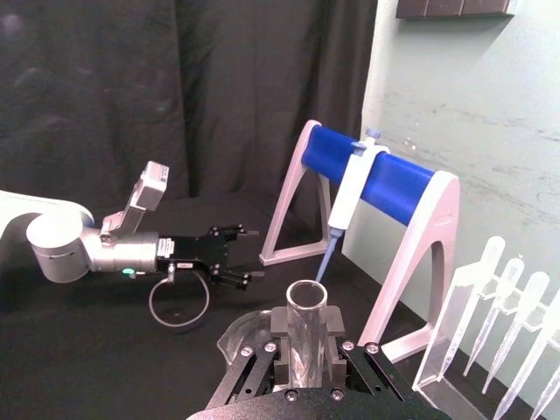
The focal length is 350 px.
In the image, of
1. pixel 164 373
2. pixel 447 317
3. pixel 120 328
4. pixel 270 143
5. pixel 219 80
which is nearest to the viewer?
pixel 447 317

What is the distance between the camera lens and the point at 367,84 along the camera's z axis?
3.144 ft

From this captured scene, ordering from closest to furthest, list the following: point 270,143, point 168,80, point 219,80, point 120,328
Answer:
point 120,328 < point 168,80 < point 219,80 < point 270,143

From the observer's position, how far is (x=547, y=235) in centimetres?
64.4

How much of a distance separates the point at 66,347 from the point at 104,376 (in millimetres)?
80

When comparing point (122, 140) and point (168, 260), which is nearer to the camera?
point (168, 260)

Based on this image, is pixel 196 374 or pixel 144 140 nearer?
pixel 196 374

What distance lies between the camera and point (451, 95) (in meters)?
0.76

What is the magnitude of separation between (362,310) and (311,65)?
62.3cm

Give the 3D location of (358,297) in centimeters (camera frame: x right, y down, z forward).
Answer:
(14.1, 15.4, 61.3)

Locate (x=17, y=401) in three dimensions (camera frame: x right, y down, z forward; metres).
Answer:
(-0.302, 0.219, 0.394)

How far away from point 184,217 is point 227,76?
355 mm

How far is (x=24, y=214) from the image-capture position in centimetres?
43.7

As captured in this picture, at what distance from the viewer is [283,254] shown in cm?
69.8

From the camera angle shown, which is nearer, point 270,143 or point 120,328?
point 120,328

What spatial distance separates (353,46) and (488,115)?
366 millimetres

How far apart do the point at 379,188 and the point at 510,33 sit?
466 mm

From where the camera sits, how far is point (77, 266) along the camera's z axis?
44.9 cm

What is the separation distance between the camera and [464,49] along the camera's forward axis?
2.356 ft

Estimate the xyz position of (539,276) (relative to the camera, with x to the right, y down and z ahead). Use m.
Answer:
(0.232, 0.059, 0.305)

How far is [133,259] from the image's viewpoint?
1.486ft

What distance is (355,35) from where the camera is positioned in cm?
85.5

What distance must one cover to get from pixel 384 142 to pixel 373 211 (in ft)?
0.69
